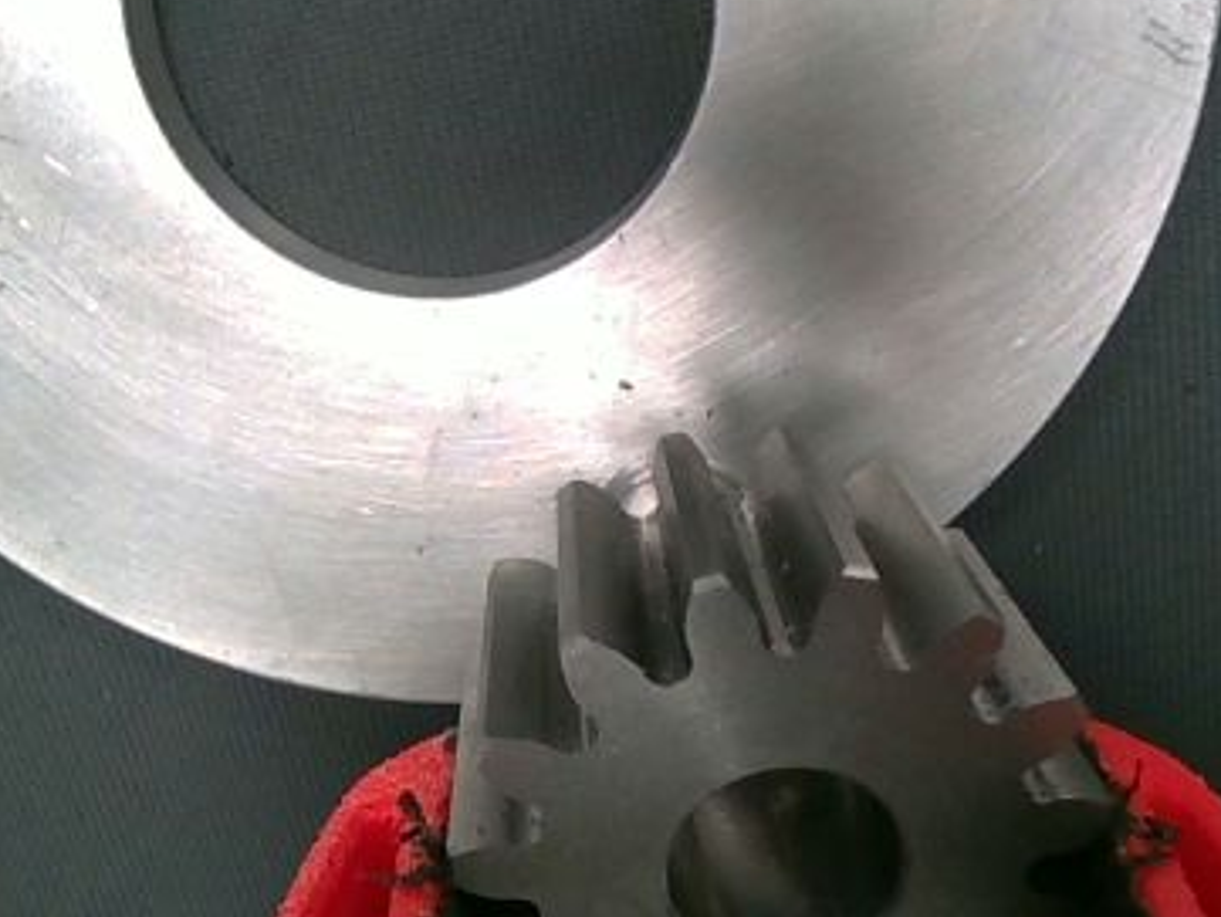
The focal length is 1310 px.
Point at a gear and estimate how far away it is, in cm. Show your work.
Location: (769, 763)
Endpoints: (465, 715), (1071, 845)
Apparent size = sqrt((1071 - 465)**2 + (845 - 715)**2) = 620 px
Physical size ~ 3.8 cm
Distance from the camera = focal length * physical size / apparent size = 1310 * 3.8 / 620 = 8.0 cm
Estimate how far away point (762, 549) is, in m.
0.09
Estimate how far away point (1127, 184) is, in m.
0.12
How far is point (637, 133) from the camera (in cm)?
12.1
